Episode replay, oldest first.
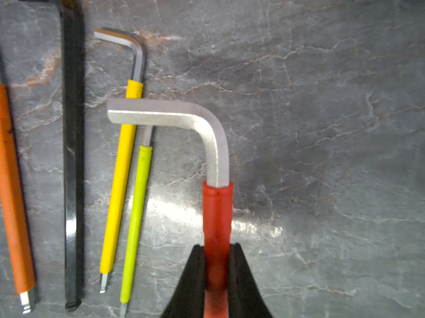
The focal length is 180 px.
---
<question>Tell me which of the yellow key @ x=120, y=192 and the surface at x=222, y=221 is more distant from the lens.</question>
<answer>The yellow key @ x=120, y=192.</answer>
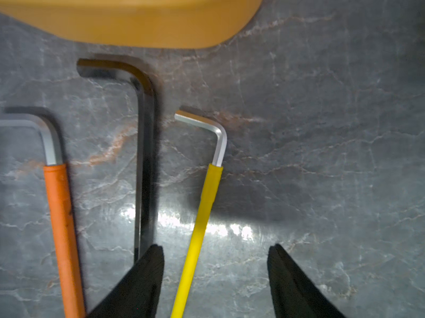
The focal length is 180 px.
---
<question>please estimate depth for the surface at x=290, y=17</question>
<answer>Approx. 107 mm.</answer>
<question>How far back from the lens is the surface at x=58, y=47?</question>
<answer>Approx. 114 mm.</answer>
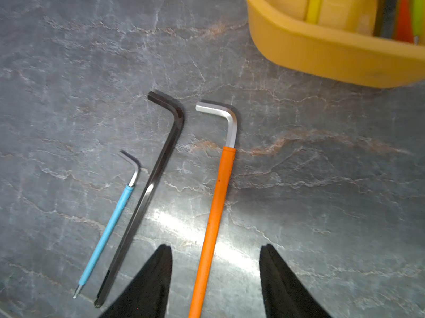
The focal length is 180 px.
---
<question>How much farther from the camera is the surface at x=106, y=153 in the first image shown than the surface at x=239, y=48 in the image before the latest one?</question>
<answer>24 mm.</answer>
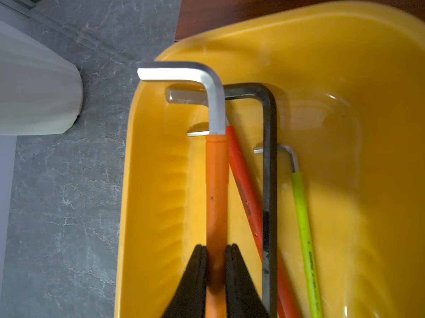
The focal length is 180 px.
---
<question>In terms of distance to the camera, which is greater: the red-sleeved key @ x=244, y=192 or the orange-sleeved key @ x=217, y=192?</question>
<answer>The red-sleeved key.</answer>
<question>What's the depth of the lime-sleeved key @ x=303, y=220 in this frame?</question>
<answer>Approx. 127 mm.</answer>
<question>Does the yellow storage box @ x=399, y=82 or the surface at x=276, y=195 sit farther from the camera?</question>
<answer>The surface at x=276, y=195.</answer>
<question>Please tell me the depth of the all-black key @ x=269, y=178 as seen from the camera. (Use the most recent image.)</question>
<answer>Approx. 123 mm.</answer>
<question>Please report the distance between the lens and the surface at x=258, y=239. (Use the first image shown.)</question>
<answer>Approx. 136 mm.</answer>
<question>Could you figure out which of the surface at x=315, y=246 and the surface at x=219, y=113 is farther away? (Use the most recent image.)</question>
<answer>The surface at x=315, y=246.</answer>
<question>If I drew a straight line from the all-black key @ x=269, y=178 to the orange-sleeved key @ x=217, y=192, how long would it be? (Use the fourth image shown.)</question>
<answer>Approx. 57 mm.</answer>
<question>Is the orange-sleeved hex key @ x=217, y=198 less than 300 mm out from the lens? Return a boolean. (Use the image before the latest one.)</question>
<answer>True</answer>
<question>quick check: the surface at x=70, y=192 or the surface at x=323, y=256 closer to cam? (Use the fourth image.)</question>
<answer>The surface at x=323, y=256.</answer>
